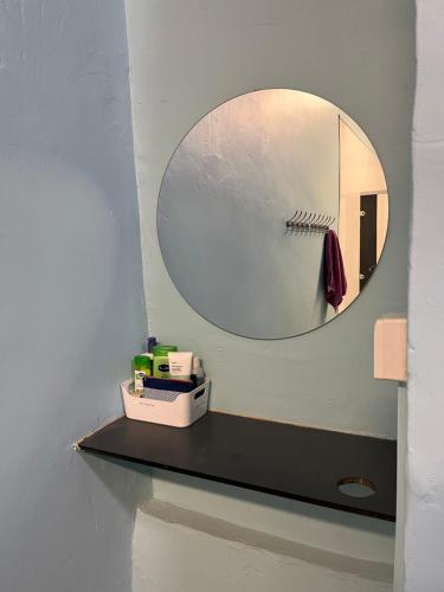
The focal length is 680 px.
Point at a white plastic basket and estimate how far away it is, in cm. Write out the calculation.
Location: (166, 405)
Edge pixels: (123, 404), (207, 405)
Size in the image = sqrt((207 - 123)^2 + (405 - 404)^2) = 84 px
Real size: about 25.1 cm
Depth = focal length * real size / size in the image = 680 * 25.1 / 84 = 203.2 cm
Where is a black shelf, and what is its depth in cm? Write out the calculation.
Location: (262, 457)
Edge pixels: (89, 436), (394, 478)
Size in the image = sqrt((394 - 89)^2 + (478 - 436)^2) = 308 px
Real size: about 83.7 cm
Depth = focal length * real size / size in the image = 680 * 83.7 / 308 = 184.8 cm
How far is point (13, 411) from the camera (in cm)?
172.8
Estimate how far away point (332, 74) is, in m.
1.84
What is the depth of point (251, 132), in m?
1.96
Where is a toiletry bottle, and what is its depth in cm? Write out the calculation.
Location: (141, 372)
Edge pixels: (137, 394), (143, 354)
Size in the image = sqrt((143 - 137)^2 + (394 - 354)^2) = 40 px
Real size: about 12.5 cm
Depth = focal length * real size / size in the image = 680 * 12.5 / 40 = 212.5 cm
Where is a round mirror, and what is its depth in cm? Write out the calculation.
Location: (274, 214)
Edge pixels: (243, 335), (302, 94)
Size in the image = sqrt((302 - 243)^2 + (335 - 94)^2) = 248 px
Real size: about 71.6 cm
Depth = focal length * real size / size in the image = 680 * 71.6 / 248 = 196.3 cm
